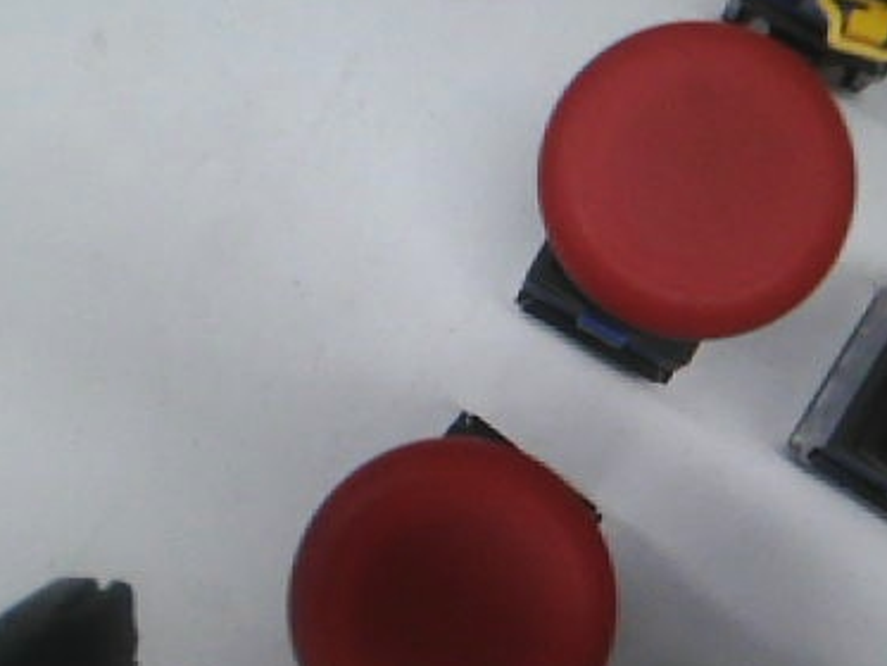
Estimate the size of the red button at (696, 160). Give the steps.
Real span ~ 3.8 cm
Opposite edges: (696, 22), (696, 338)
Span in the image = 338 - 22 = 316 px
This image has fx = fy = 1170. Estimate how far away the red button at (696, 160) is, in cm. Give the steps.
Distance = focal length * real span / span in the image = 1170 * 3.8 / 316 = 14.1 cm
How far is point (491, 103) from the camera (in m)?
0.216
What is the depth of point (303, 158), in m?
0.214
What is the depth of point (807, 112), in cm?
14.0
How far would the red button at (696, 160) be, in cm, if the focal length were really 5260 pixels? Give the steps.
Distance = focal length * real span / span in the image = 5260 * 3.8 / 316 = 63.3 cm
